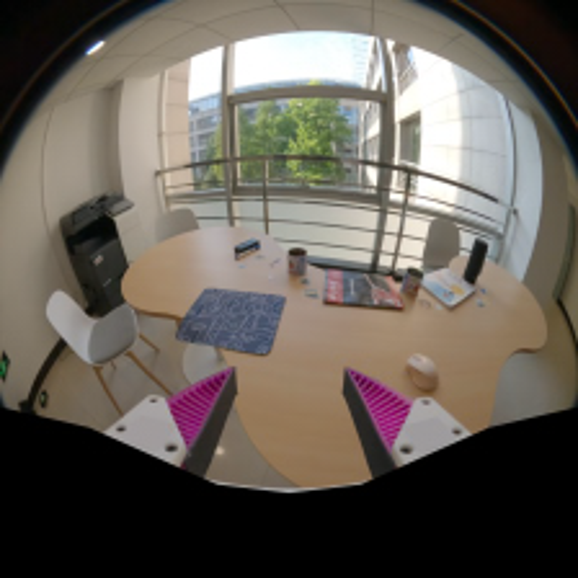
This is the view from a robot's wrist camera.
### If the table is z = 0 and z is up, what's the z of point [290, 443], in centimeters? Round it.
0cm

